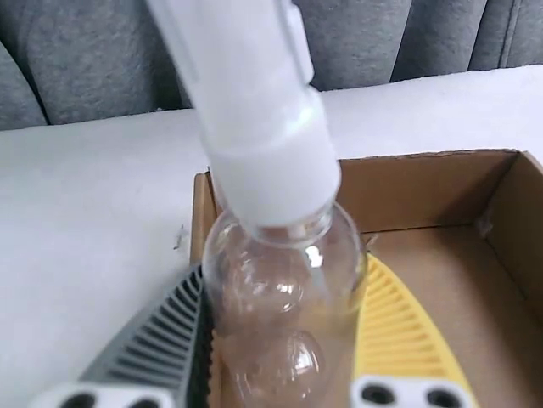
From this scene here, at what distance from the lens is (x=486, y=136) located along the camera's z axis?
0.318 metres

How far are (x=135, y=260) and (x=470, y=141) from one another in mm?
271

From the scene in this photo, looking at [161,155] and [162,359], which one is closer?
[162,359]

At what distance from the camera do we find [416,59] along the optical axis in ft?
1.323

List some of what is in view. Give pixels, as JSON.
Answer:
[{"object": "clear bottle", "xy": [280, 280]}, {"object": "open cardboard box", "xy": [424, 191]}]

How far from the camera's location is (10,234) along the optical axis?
245mm

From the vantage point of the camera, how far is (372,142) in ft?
1.009

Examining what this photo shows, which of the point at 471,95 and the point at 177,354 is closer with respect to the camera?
the point at 177,354

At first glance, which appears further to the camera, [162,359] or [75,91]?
[75,91]

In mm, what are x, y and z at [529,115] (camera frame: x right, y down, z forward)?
(229, -80, 341)

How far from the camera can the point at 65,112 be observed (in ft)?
1.149

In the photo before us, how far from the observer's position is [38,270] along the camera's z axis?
22.5 centimetres

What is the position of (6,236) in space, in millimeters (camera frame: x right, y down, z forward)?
(-168, 20, 243)

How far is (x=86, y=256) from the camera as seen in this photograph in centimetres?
23.3

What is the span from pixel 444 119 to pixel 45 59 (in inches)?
13.34

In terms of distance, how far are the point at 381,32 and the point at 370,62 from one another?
0.094ft

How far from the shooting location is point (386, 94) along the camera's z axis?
1.213 feet
